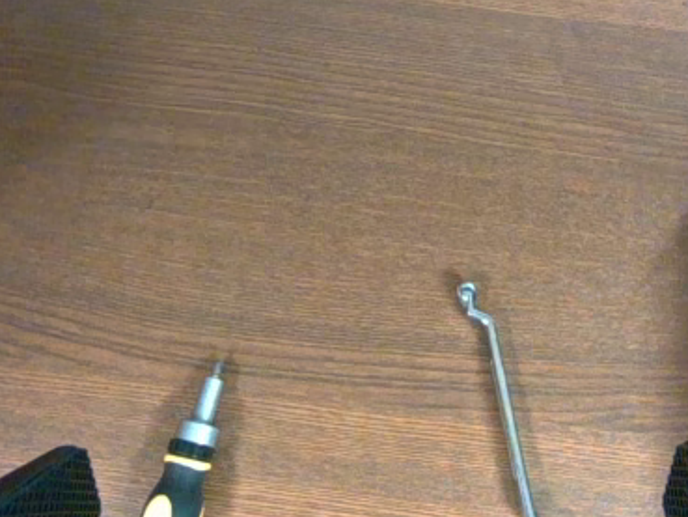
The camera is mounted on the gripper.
Relative to the camera, the point at (483,338) sits at a depth of 0.352 meters.
The vector from the point at (4,118) to the point at (295,260) has a length of 0.213 meters.
The vector from the point at (483,338) to the point at (396,424) has a length of 0.071 meters.
The range from the camera to the point at (295,260) is 0.370 meters.
From the look of it, the point at (220,148) is 0.393 meters from the camera.
The distance from the camera to the point at (4,118) is 0.405 meters.
Measured from the camera, the farther of the point at (396,424) and the point at (351,34) is the point at (351,34).
